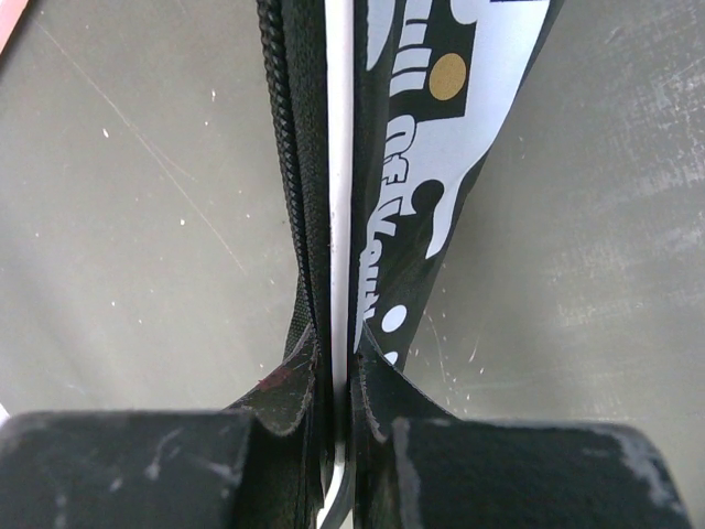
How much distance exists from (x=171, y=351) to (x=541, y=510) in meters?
0.402

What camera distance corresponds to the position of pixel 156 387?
0.422m

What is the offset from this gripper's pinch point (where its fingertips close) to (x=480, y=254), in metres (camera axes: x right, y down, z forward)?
(0.071, -0.028, 0.078)

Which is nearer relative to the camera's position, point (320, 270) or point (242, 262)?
point (320, 270)

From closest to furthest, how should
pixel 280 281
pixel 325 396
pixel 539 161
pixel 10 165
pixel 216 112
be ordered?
pixel 325 396 → pixel 539 161 → pixel 216 112 → pixel 280 281 → pixel 10 165

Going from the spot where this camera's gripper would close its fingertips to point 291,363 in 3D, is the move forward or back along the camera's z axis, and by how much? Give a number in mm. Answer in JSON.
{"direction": "back", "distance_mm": 47}

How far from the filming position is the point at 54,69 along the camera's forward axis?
1.051ft

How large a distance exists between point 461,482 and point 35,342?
614mm

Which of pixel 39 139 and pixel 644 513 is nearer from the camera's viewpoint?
pixel 644 513

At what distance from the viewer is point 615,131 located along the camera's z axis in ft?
0.594

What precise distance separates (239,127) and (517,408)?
0.237m

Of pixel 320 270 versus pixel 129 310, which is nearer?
pixel 320 270

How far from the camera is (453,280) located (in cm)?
23.9

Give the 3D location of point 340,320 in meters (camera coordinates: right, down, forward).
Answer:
(-0.003, 0.012, 0.101)

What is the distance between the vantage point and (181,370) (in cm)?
39.2

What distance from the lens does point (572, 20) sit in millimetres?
174

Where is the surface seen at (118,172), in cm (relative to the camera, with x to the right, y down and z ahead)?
(-18.1, -7.4, 33.1)

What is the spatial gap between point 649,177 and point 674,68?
4.2 centimetres

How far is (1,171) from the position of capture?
1.324ft

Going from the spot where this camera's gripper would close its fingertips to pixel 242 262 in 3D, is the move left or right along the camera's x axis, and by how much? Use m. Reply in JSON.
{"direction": "left", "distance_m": 0.074}

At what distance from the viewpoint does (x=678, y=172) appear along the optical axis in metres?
0.177

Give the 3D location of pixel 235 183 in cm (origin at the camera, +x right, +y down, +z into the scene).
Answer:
(-7.7, -5.6, 28.4)

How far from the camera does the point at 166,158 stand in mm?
303

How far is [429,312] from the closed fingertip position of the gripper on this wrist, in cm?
11.5

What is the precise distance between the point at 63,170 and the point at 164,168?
0.123 m

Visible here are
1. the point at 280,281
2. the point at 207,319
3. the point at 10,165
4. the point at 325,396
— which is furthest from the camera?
the point at 10,165

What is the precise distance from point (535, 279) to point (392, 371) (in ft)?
0.487
